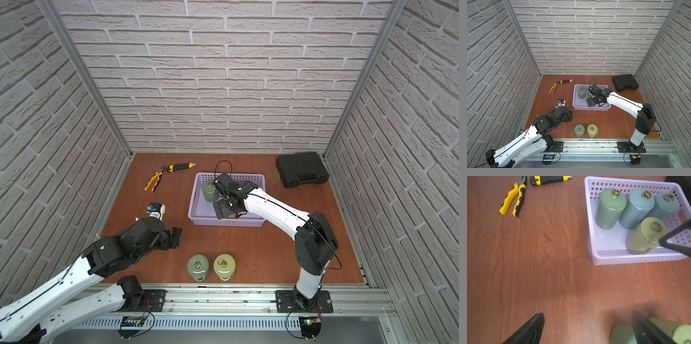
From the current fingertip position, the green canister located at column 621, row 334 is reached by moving 3 inches to the right, 5 inches down and 2 inches forward.
